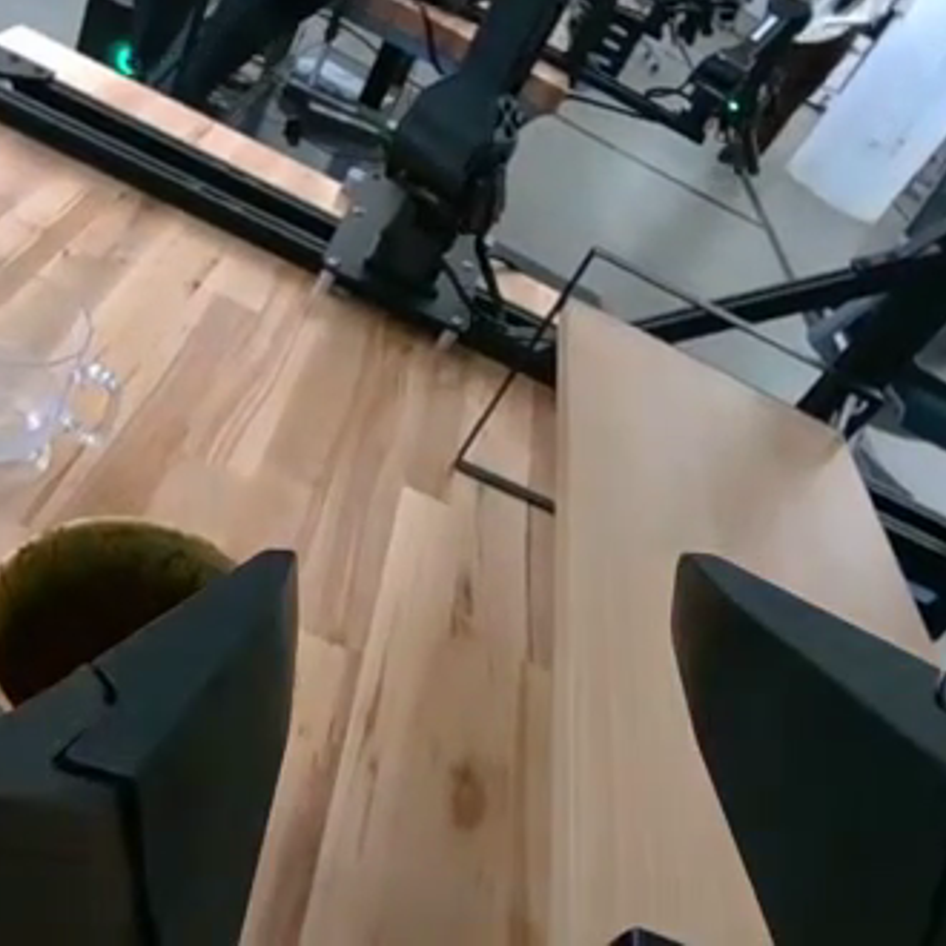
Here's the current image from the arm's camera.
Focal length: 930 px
Seen from the wrist camera, the brown mug located at (98, 574) is offset from the fingertips by 4.9 inches left.
Looking down the gripper's axis, the fingertips are behind the brown mug located at (98, 574) by 7.7 inches.
